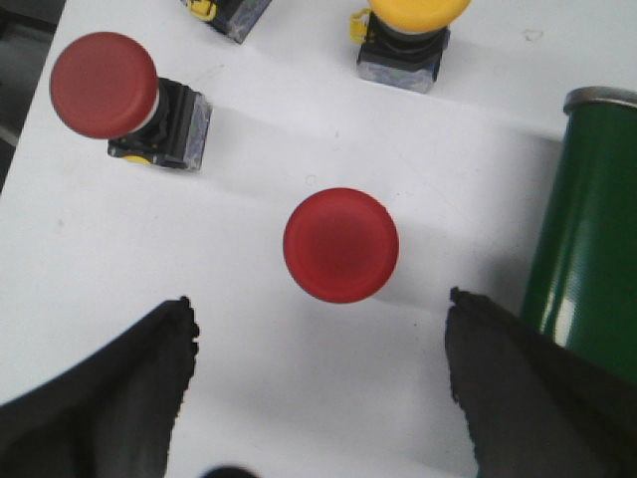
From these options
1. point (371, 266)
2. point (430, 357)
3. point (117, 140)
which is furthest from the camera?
point (430, 357)

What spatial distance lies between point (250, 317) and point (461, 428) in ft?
0.36

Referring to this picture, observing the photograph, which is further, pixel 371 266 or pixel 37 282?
pixel 37 282

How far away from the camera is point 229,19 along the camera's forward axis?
223mm

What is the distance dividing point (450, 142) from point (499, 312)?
150 millimetres

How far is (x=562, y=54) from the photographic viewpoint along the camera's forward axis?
0.774 feet

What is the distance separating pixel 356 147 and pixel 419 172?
0.107 ft

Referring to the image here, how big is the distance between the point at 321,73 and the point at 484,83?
7.9 cm

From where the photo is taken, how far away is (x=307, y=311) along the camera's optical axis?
0.23m

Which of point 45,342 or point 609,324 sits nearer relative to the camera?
point 609,324

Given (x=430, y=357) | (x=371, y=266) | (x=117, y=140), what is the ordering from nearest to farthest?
1. (x=371, y=266)
2. (x=117, y=140)
3. (x=430, y=357)

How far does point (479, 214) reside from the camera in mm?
232

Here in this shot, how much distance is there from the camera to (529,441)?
82 millimetres

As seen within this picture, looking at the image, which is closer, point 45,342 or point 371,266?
point 371,266

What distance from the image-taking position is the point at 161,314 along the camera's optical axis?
0.10 meters

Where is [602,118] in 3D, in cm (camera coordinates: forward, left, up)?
(16.4, -9.5, 3.3)

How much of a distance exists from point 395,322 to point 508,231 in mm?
68

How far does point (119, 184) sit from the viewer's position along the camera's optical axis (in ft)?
0.81

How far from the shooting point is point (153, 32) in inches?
9.89

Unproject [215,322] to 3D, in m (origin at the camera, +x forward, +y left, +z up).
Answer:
(0.236, 0.050, -0.051)

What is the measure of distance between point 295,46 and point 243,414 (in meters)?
0.18

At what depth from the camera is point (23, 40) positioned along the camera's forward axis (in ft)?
3.46

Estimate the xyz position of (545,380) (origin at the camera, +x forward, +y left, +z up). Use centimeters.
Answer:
(7.8, -3.6, -2.6)
